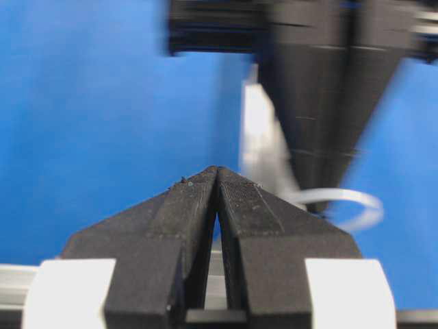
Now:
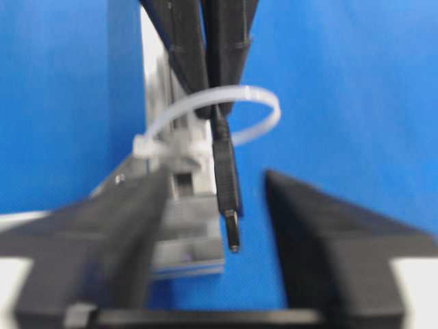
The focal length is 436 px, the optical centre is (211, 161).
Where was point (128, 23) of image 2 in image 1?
[226, 117]
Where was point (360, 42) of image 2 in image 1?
[430, 160]
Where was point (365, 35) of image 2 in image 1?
[435, 154]
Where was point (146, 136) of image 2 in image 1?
hidden
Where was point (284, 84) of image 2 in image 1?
[360, 189]
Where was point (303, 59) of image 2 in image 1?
[378, 169]
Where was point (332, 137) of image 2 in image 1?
[403, 243]
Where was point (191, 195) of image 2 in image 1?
hidden
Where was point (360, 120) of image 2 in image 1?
[429, 231]
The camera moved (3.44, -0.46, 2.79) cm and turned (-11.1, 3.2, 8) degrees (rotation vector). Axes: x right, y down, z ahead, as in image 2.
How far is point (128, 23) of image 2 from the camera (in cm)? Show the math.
In image 1: (226, 117)
Lens distortion: small
With the camera's turn undone = (226, 117) rotated by (11.1, -3.2, -8) degrees = (189, 29)
Shift in x = 189 - 128 = 61 px
Pixels from centre = 189 - 211 = -22 px
Depth = (focal length · move right - pixels from centre · move ahead) / shift = (436 · 3.44 - (-22) · 2.79) / 61 = (1499.84 - (-61.38)) / 61 = 1561.22 / 61 = 25.6 cm
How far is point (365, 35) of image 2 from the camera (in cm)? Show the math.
In image 1: (435, 154)
Lens distortion: small
With the camera's turn undone = (435, 154) rotated by (11.1, -3.2, -8) degrees = (402, 40)
Shift in x = 402 - 365 = 37 px
Pixels from centre = 402 - 211 = 191 px
Depth = (focal length · move right - pixels from centre · move ahead) / shift = (436 · 3.44 - 191 · 2.79) / 37 = (1499.84 - 532.89) / 37 = 966.95 / 37 = 26.1 cm
